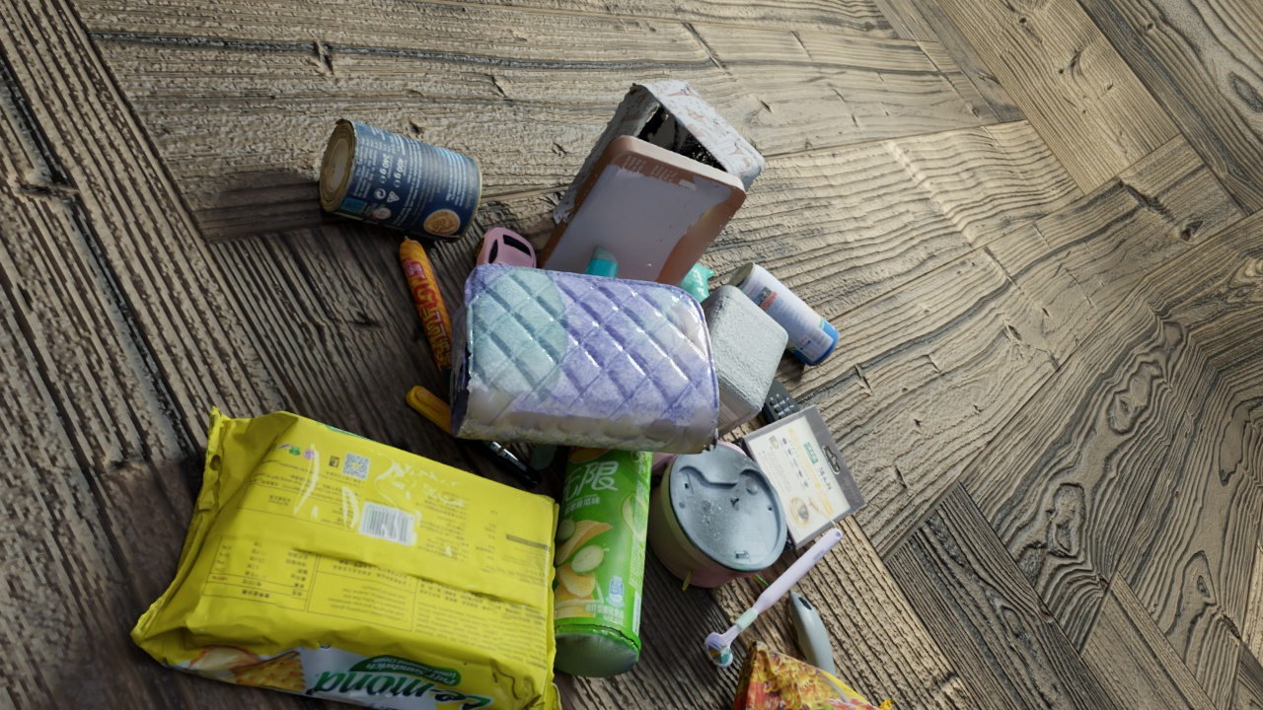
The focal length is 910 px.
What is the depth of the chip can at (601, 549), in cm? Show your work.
Edge pixels: (606, 450), (593, 677)
Real span parallel to the image plane: about 17.1 cm
Span in the image = sqrt((606 - 593)^2 + (677 - 450)^2) = 227 px
Distance = focal length * real span / span in the image = 910 * 17.1 / 227 = 68.6 cm
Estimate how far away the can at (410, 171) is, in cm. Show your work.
Edge pixels: (321, 162), (479, 201)
Real span parallel to the image plane: about 13.1 cm
Span in the image = sqrt((479 - 321)^2 + (201 - 162)^2) = 163 px
Distance = focal length * real span / span in the image = 910 * 13.1 / 163 = 73.1 cm
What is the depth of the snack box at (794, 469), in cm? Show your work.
Edge pixels: (777, 420), (833, 526)
Real span parallel to the image plane: about 11.5 cm
Span in the image = sqrt((833 - 777)^2 + (526 - 420)^2) = 120 px
Distance = focal length * real span / span in the image = 910 * 11.5 / 120 = 87.2 cm
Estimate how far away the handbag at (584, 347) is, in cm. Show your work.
Edge pixels: (452, 352), (716, 373)
Real span parallel to the image plane: about 19.8 cm
Span in the image = sqrt((716 - 452)^2 + (373 - 352)^2) = 265 px
Distance = focal length * real span / span in the image = 910 * 19.8 / 265 = 68.0 cm
